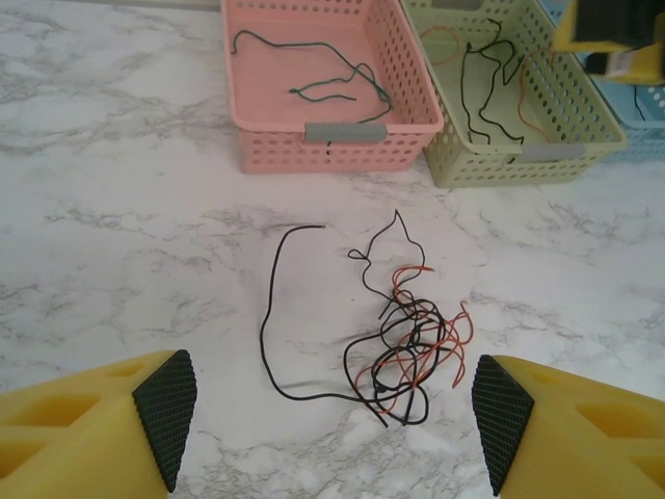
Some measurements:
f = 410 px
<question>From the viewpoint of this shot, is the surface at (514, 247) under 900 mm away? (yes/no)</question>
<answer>Yes</answer>
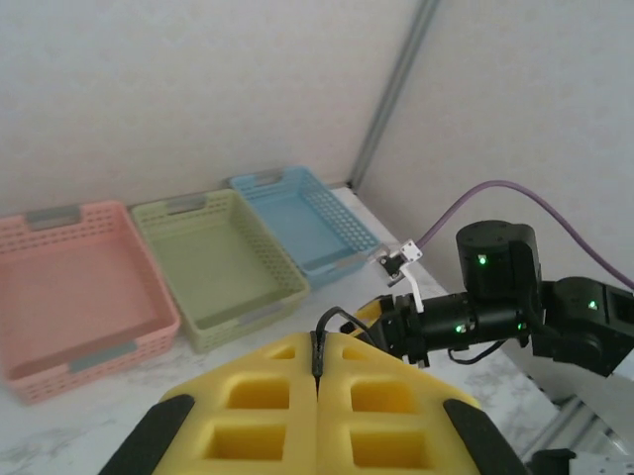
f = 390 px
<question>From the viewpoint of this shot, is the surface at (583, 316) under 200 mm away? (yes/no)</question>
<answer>No</answer>
